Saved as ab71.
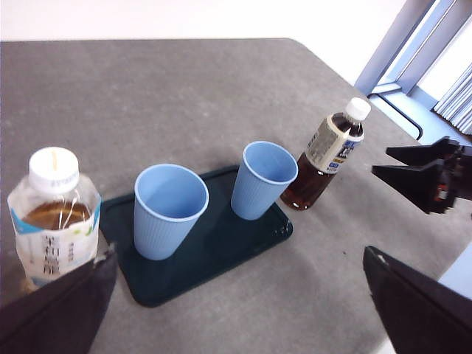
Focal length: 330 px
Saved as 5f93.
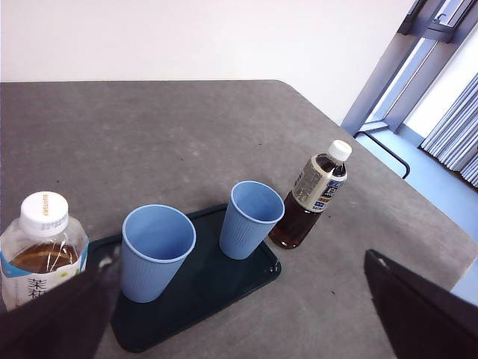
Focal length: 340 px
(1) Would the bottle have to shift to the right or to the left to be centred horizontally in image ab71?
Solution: Left.
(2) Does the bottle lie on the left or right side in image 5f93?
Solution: Right.
